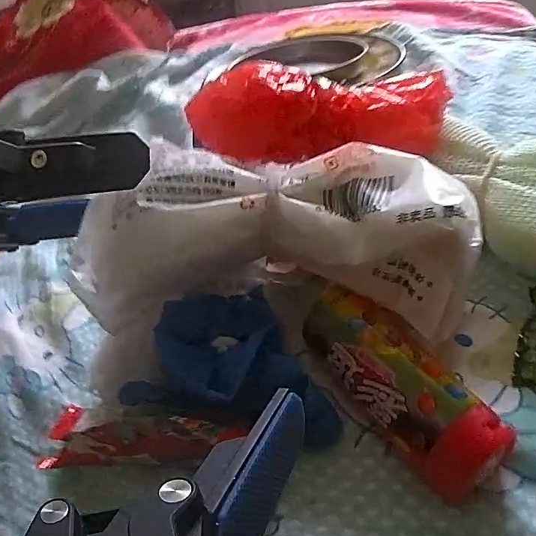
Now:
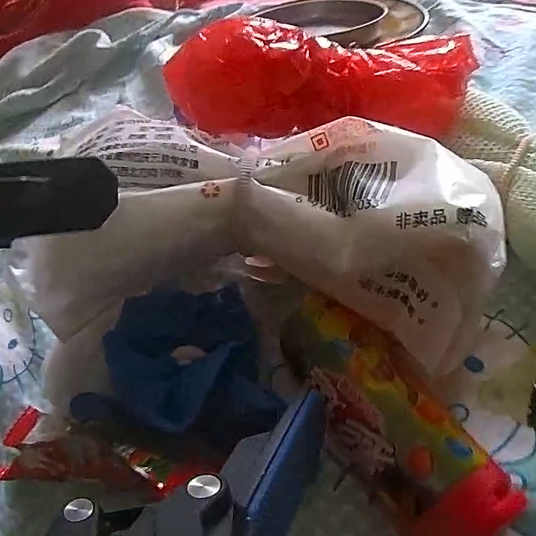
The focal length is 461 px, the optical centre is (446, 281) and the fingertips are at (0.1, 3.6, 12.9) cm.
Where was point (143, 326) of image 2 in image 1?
[183, 322]
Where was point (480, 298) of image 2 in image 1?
[464, 274]
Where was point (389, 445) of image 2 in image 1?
[401, 395]
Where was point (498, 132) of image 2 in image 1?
[472, 151]
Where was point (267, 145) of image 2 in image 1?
[287, 168]
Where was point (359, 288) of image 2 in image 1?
[370, 276]
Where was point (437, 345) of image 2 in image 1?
[433, 315]
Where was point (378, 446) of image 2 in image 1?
[392, 397]
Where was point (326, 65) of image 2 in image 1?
[328, 102]
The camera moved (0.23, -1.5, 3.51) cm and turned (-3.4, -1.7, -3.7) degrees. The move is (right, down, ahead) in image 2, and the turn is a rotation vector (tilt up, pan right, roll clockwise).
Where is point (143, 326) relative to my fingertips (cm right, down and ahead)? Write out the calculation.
In image 1: (183, 322)
Lens distortion: too large to triangulate
Depth by eye ≈ 13.2 cm
Right of the camera ≈ -10.3 cm
Down from the camera ≈ 1.5 cm
Offset = (right, down, depth) - fingertips = (-10.3, 1.5, 13.2) - (0.1, 3.6, 12.9) = (-10.4, -2.1, 0.3) cm
Between the fingers? no
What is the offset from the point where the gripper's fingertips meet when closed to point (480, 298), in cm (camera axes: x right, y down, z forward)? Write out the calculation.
In image 1: (464, 274)
Lens distortion: small
With the camera's turn undone = (464, 274) rotated by (3.4, 1.7, 3.7) degrees = (479, 248)
Shift in y = 248 - 298 = -50 px
Pixels from centre = 248 - 281 = -33 px
Depth = (focal length × move down - pixels from centre × move ahead) / shift = (461 × (-1.5) - (-33) × 3.51) / (-50) = (-691.5 - (-115.83)) / (-50) = -575.67 / (-50) = 11.5 cm
Right of the camera = (x - centre x) × depth / focal length = (480 - 446) × 11.5 / 461 = 0.8 cm
Down from the camera = (y - centre y) × depth / focal length = (298 - 281) × 11.5 / 461 = 0.4 cm
Offset = (right, down, depth) - fingertips = (0.8, 0.4, 11.5) - (0.1, 3.6, 12.9) = (0.7, -3.2, -1.4) cm
Between the fingers? no
